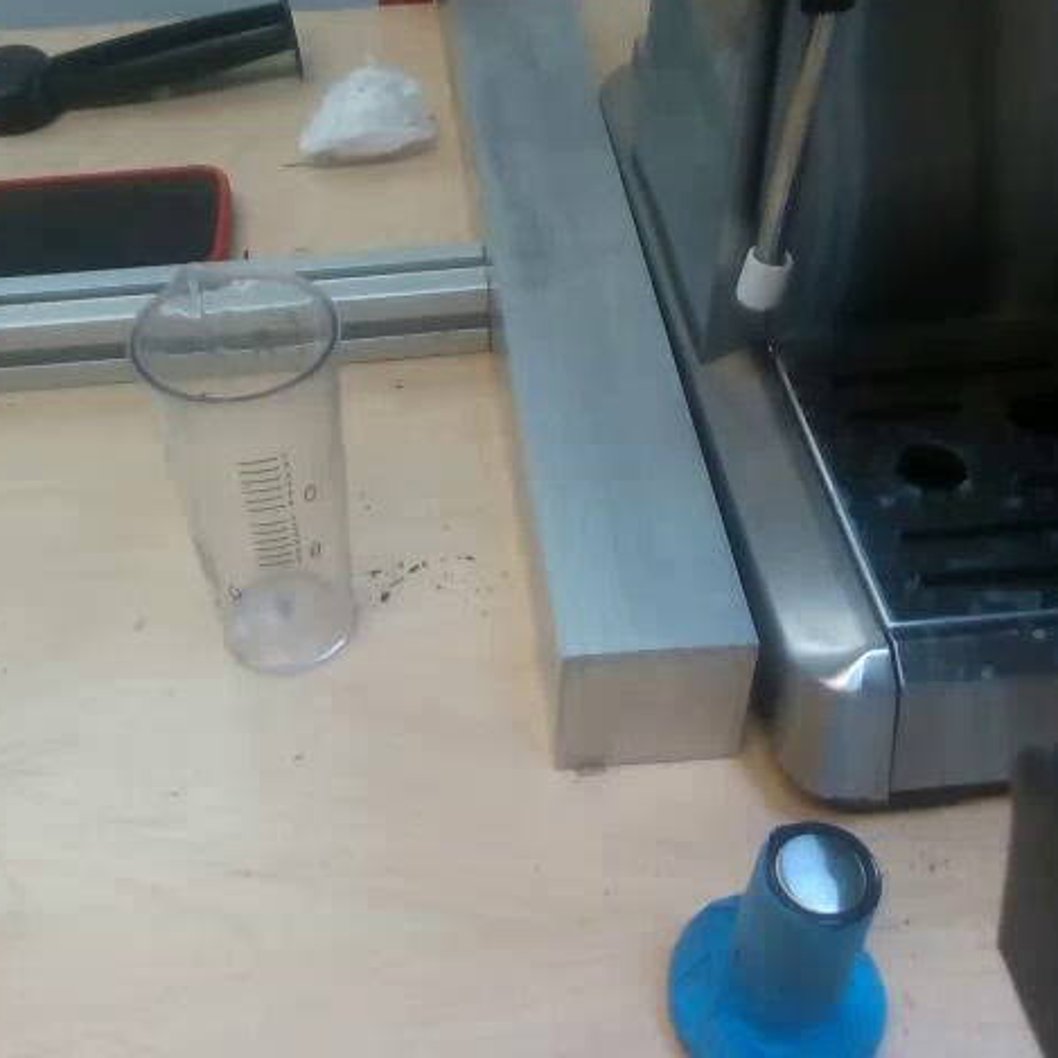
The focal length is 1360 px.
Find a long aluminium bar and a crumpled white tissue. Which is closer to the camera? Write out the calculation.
Long aluminium bar: pixel (585, 359), depth ≈ 42.3 cm
Crumpled white tissue: pixel (366, 116), depth ≈ 58.7 cm
Depths: 42.3 < 58.7
Answer: long aluminium bar
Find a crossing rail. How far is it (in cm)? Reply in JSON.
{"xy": [21, 325], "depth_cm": 48.6}
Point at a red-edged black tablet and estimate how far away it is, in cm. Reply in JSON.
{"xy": [32, 224], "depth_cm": 55.3}
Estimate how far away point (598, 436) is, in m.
0.399
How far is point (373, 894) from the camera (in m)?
0.359
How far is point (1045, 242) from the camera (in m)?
0.401
